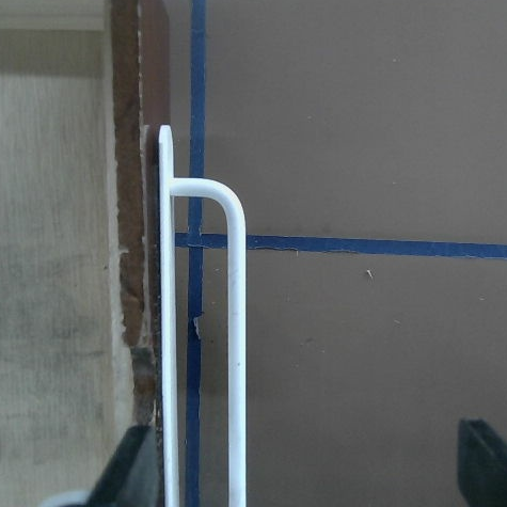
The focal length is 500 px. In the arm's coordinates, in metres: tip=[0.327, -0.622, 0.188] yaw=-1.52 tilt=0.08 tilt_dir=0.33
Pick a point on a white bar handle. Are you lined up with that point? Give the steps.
White bar handle: pixel (173, 187)
Going straight down, the gripper lands at: (292, 327)
Gap right in the image: about -0.048 m
Gap up in the image: about 0.083 m
Image right, in the arm's axes = (cos(yaw), sin(yaw)) = (cos(-1.52), sin(-1.52)) = (0.051, -0.999)
Image up, in the arm's axes = (-sin(yaw), cos(yaw)) = (0.999, 0.051)
Move = gap right * image right + gap up * image up = -0.048 * (0.051, -0.999) + 0.083 * (0.999, 0.051) = (0.080, 0.052) m
Target = tip + move = (0.327, -0.622) + (0.080, 0.052) = (0.407, -0.570) m
Distance to move = sqrt(0.080^2 + 0.052^2) = 0.095 m
Lined up (within 0.02 m)? 0.095 >= 0.02, so no
